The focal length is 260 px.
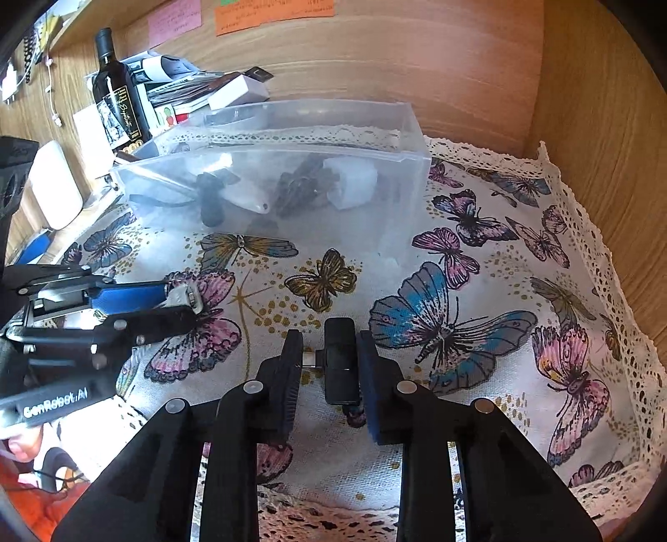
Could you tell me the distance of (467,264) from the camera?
159 mm

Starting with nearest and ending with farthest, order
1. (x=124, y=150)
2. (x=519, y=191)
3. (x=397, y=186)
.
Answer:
(x=397, y=186) < (x=519, y=191) < (x=124, y=150)

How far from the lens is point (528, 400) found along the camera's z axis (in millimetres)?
82

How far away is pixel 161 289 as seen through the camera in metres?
0.14

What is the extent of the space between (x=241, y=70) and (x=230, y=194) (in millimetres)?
347

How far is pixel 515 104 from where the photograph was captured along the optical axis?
24.0 cm

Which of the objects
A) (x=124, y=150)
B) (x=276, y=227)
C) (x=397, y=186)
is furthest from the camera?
(x=124, y=150)

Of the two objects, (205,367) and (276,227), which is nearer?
(205,367)

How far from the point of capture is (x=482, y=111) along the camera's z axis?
274mm

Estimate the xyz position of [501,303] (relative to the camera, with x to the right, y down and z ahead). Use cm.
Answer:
(10.5, 1.6, 12.9)

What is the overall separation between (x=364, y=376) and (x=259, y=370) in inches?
1.53

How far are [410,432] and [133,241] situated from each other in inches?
10.14

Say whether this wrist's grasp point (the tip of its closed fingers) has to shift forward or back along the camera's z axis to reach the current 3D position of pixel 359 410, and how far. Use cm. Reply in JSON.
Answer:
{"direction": "back", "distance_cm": 2.5}

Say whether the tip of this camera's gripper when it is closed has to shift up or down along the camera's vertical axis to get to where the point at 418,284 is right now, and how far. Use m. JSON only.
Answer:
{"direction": "up", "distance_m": 0.032}

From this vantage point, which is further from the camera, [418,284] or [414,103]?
[414,103]

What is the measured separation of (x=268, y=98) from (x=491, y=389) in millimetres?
467

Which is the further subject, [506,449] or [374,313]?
[374,313]

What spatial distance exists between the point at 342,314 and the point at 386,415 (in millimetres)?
75

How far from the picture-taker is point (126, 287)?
120 millimetres

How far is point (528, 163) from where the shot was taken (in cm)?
24.1

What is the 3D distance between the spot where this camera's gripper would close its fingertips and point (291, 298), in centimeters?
3.8

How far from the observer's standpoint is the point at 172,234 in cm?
19.2

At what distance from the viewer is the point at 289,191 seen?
147 mm

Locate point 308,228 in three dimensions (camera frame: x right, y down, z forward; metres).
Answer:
(-0.013, -0.032, 0.169)

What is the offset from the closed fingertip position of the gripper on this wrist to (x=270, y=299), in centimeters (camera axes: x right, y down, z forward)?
(-3.4, -2.3, 1.8)

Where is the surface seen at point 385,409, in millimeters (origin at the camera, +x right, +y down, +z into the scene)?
(18, 41, 70)
